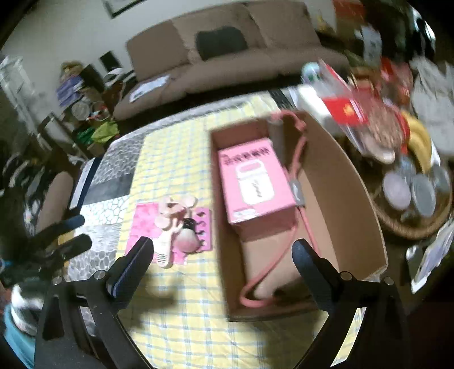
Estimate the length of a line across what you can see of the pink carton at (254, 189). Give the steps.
Physical size ≈ 17.3 cm
Edges: (242, 144), (268, 235)
Size in pixels = √((268 - 242)² + (235 - 144)²) = 95 px
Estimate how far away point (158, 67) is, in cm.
123.9
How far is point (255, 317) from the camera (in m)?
0.14
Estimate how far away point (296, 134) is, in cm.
30.3
